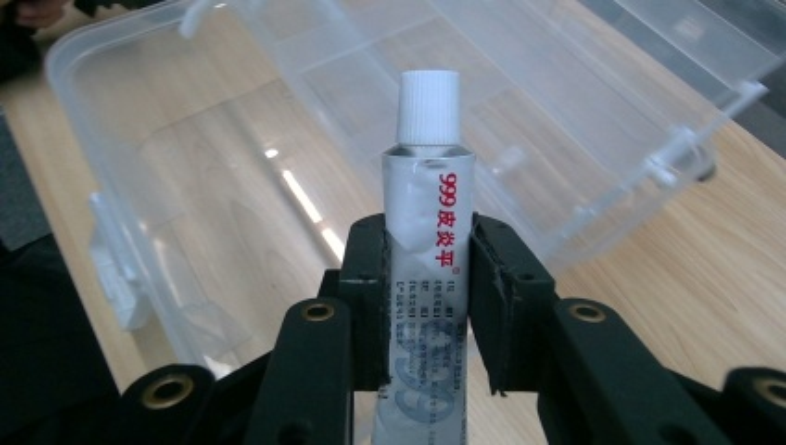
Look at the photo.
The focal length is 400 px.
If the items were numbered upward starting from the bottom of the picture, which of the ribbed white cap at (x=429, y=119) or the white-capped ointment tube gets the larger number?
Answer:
the ribbed white cap
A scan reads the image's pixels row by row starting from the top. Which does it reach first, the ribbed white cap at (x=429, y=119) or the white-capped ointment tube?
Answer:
the ribbed white cap
